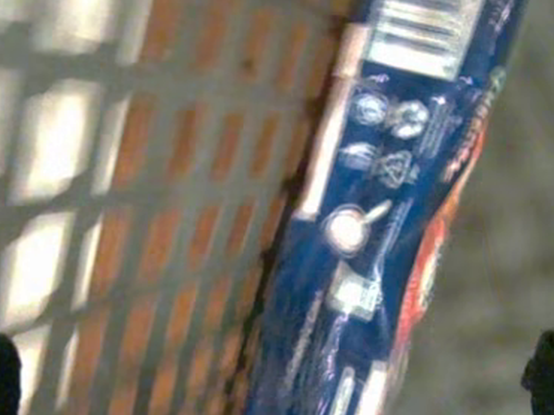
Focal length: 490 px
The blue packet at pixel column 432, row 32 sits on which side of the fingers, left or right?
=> right
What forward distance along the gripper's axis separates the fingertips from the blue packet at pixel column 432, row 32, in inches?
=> 4
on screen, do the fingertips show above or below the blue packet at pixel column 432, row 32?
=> below
